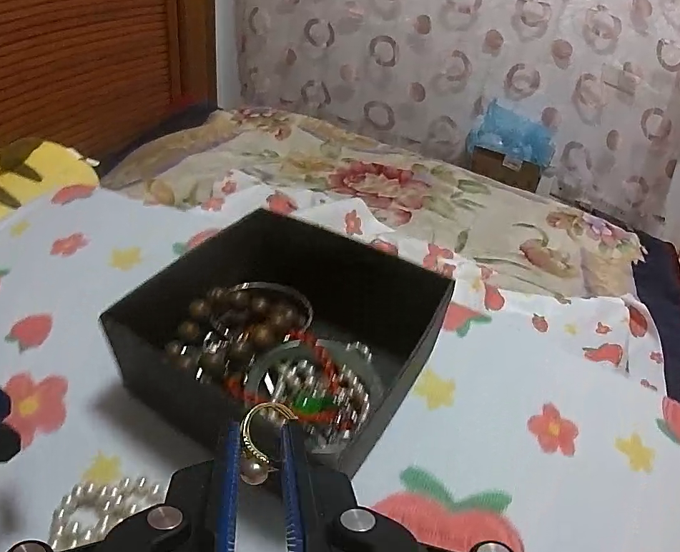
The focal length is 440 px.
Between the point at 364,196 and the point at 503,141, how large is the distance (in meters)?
1.036

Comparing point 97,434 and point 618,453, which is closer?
point 97,434

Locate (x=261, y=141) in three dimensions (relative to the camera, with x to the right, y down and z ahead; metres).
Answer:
(-0.217, -0.395, 1.229)

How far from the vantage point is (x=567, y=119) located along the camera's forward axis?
1.686m

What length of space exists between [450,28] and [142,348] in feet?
6.506

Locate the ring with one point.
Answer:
(259, 444)

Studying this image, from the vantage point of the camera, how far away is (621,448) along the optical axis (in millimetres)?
216

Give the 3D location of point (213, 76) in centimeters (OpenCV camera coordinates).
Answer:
(-62.9, -109.2, 212.4)

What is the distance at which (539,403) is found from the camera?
24.0 centimetres

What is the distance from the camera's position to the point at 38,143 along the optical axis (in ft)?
2.013

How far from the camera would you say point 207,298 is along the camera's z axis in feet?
0.797

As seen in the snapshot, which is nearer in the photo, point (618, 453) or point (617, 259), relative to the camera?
point (618, 453)

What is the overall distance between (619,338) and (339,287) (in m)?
0.677

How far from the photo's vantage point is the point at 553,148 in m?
1.738

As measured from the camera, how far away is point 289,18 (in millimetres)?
1893

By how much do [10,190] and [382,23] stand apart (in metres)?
1.744

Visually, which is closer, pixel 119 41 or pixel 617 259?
pixel 119 41

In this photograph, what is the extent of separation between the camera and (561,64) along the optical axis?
1581 millimetres
